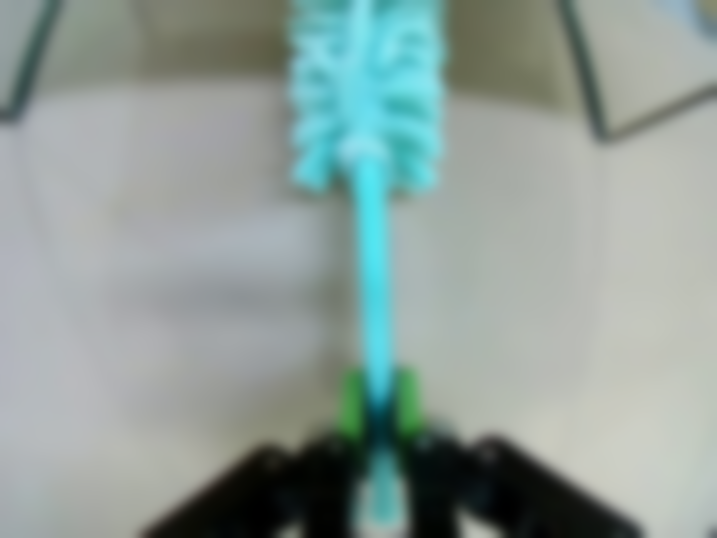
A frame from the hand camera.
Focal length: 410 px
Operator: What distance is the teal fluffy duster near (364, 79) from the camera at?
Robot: Approximately 14.8 centimetres
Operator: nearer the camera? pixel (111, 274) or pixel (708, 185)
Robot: Pixel (111, 274)
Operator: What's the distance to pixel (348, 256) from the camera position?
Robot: Approximately 20.8 centimetres
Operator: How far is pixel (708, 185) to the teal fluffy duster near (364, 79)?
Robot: Approximately 35.5 centimetres
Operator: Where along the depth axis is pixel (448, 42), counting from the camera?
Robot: Approximately 23.0 centimetres
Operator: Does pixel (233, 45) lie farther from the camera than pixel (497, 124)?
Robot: No
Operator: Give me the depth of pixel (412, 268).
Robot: Approximately 21.5 centimetres
